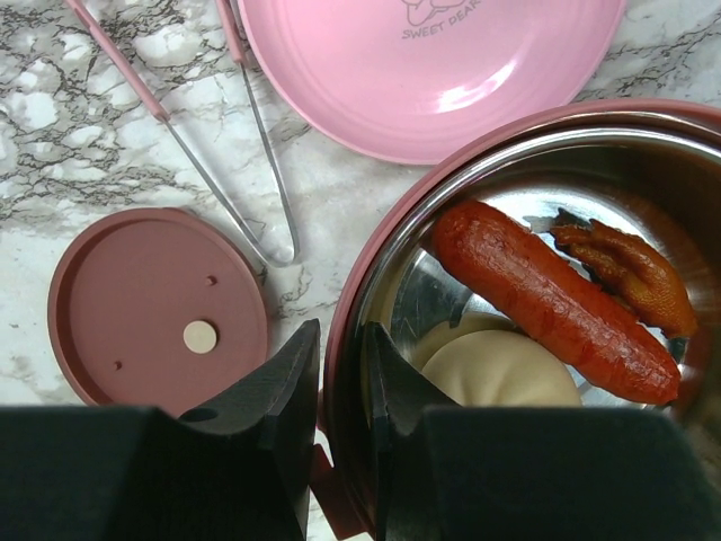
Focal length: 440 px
Pixel (346,114) is at a depth of 24.7 centimetres.
Measured point to point, pixel (169,240) and pixel (596,170) are 23.2 centimetres apart.
Pixel (34,72) is at a depth of 26.5 centimetres.
Measured from the camera, pixel (596,170) is 13.8 centimetres away.
Along the camera's viewing axis, pixel (169,240) is 26.8 centimetres out.
Pixel (555,49) lies at roughly 24.0 centimetres from the camera.
